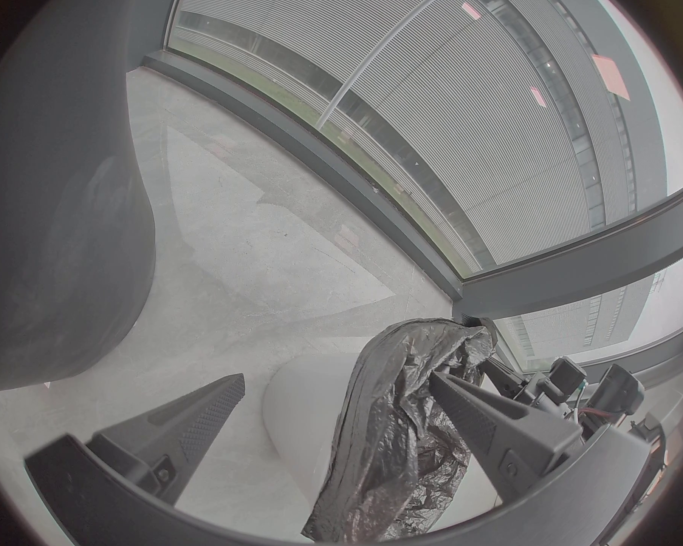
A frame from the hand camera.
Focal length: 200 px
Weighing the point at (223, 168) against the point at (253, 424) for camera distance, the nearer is the point at (253, 424).
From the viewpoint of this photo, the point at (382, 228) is 0.57 metres away.
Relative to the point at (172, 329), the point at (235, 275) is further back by 0.08 metres.
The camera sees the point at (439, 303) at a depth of 0.66 metres.
